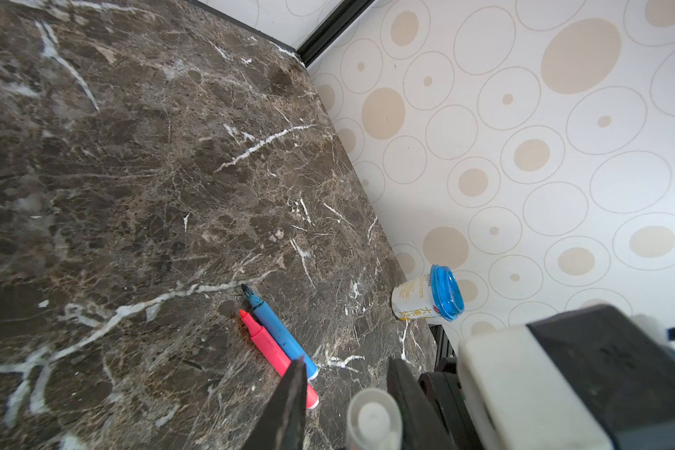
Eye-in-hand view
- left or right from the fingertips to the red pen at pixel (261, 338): left
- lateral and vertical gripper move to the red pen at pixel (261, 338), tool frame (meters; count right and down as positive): [-0.079, 0.107]
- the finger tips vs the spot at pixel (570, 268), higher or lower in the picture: lower
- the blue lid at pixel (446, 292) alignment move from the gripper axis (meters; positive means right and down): [0.174, 0.202]
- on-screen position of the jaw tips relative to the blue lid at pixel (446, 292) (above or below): below
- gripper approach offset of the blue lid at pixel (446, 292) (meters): 0.283
